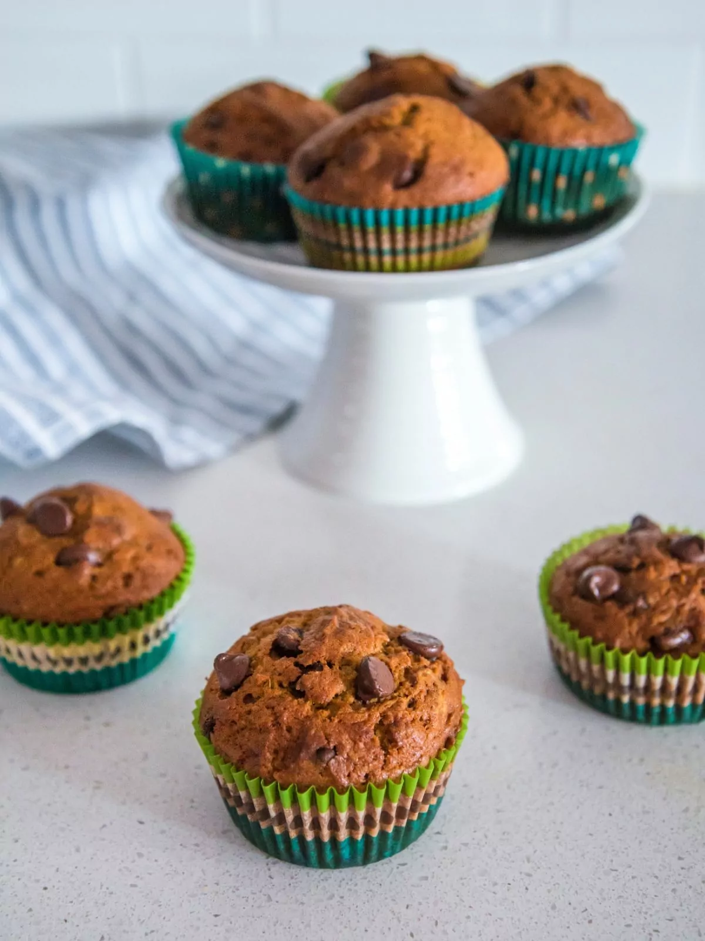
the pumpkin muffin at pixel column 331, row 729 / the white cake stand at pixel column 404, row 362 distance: 212mm
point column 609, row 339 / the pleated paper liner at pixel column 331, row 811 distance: 400mm
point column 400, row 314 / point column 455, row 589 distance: 106mm
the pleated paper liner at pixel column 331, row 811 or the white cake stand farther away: the white cake stand
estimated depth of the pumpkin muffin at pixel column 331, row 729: 447mm
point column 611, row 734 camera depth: 514mm
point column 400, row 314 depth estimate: 621mm
